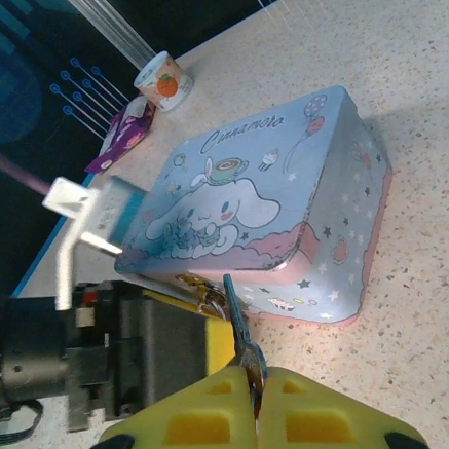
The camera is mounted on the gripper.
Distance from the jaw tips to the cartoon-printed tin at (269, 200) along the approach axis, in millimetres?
142 millimetres
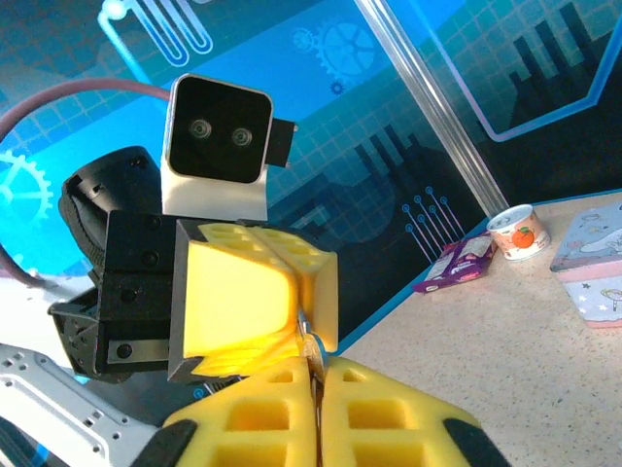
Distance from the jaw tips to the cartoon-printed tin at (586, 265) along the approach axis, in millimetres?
246 millimetres
